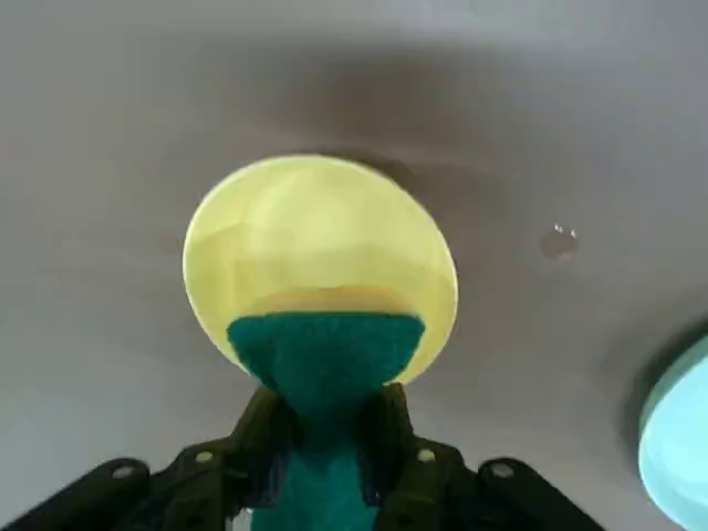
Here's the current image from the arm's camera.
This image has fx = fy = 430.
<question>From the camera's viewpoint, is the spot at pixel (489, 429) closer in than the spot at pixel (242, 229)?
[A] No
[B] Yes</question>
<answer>[A]</answer>
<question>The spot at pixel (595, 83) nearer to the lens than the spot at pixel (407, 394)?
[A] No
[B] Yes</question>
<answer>[B]</answer>
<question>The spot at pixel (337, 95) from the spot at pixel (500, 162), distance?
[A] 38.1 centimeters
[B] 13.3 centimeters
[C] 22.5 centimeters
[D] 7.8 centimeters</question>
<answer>[D]</answer>
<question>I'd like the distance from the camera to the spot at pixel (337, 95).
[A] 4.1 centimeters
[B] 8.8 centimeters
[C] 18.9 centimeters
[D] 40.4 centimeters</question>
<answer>[C]</answer>
